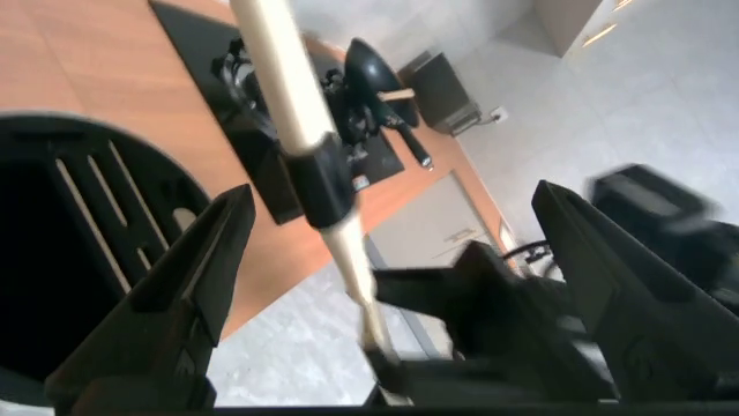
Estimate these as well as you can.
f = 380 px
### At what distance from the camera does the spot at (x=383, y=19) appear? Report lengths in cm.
118.7

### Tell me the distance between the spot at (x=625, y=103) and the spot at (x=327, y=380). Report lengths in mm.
2022

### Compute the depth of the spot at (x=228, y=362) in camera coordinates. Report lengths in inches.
57.8

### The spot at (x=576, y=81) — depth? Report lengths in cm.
187.7

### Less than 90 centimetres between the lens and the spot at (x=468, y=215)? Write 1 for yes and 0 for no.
0

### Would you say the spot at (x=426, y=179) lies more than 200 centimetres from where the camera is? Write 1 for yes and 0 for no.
0

